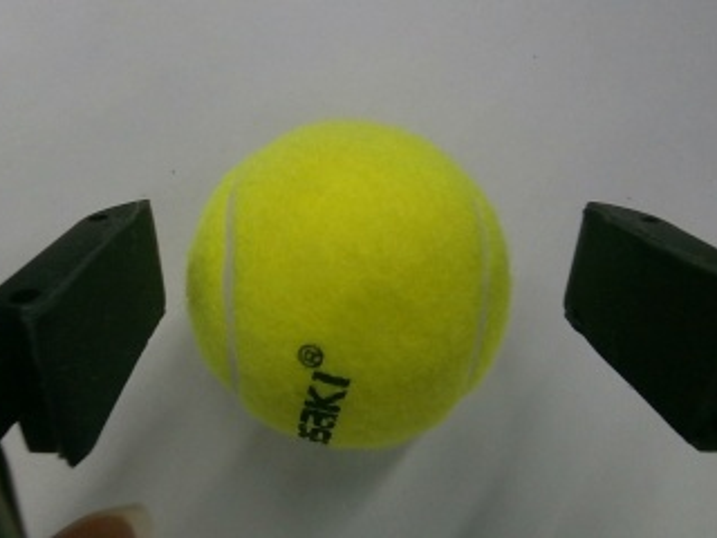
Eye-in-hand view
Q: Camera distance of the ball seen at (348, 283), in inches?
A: 2.8
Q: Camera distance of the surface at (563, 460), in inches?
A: 5.3
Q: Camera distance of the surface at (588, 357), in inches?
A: 5.7
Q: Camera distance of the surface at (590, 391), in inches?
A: 5.6
